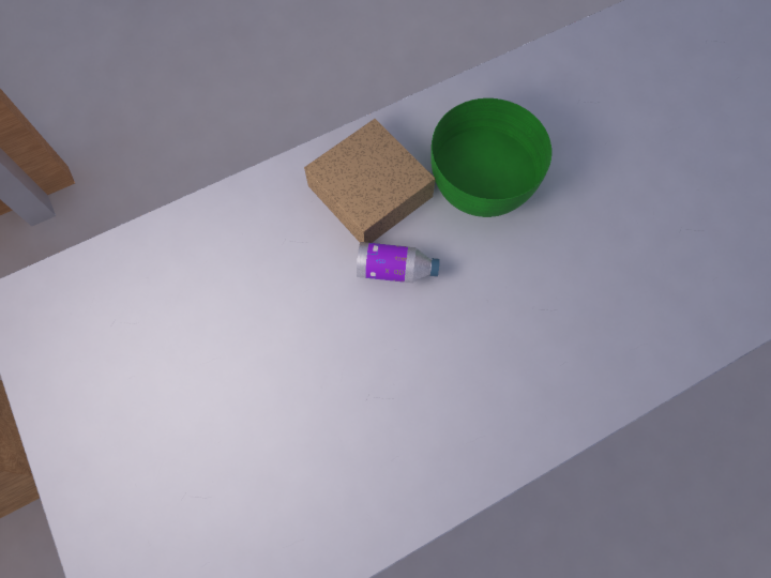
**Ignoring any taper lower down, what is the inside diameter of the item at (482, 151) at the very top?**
20 centimeters

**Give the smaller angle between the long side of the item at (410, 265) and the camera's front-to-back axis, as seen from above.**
84 degrees

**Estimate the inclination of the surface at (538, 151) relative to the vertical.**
10 degrees

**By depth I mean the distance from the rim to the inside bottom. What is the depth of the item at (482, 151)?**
8 centimeters

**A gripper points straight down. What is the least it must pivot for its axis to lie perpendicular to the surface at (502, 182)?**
0 degrees

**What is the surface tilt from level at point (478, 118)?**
80 degrees

